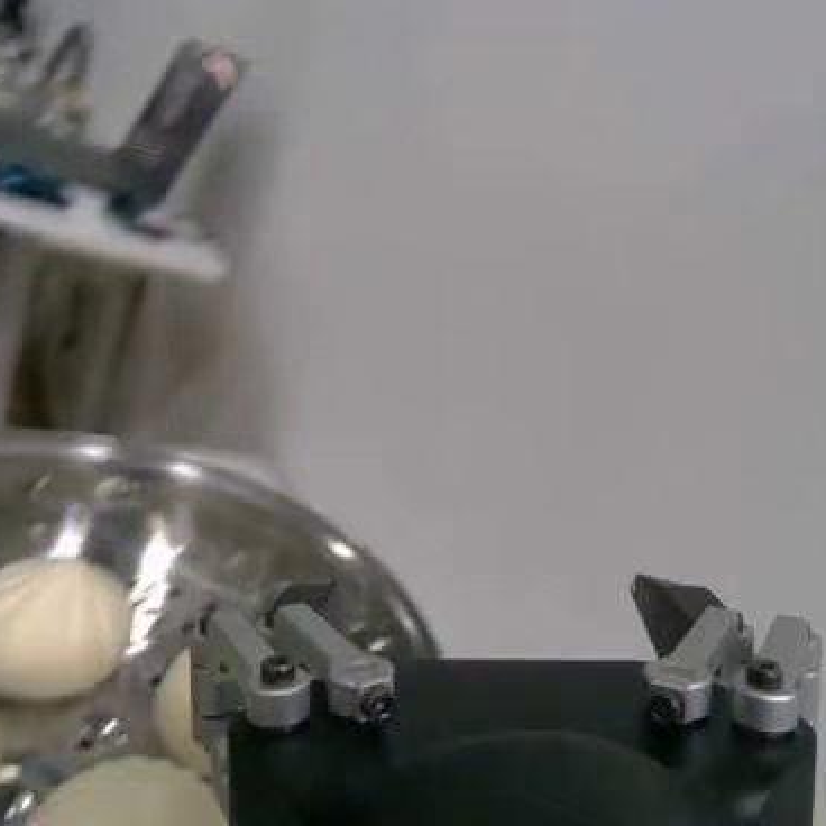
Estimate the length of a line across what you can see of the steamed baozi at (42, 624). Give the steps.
True span ~ 6.6 cm
Endpoints: (37, 704), (47, 558)
Span in the image = sqrt((47 - 37)**2 + (704 - 558)**2) = 146 px
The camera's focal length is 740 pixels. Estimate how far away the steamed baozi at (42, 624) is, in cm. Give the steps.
Distance from the camera = focal length * true span / span in the image = 740 * 6.6 / 146 = 33.5 cm
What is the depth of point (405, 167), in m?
0.840
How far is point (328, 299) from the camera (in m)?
0.934
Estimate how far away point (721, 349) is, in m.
0.490
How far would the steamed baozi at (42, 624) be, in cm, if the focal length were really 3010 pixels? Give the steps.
Distance from the camera = focal length * true span / span in the image = 3010 * 6.6 / 146 = 136.1 cm
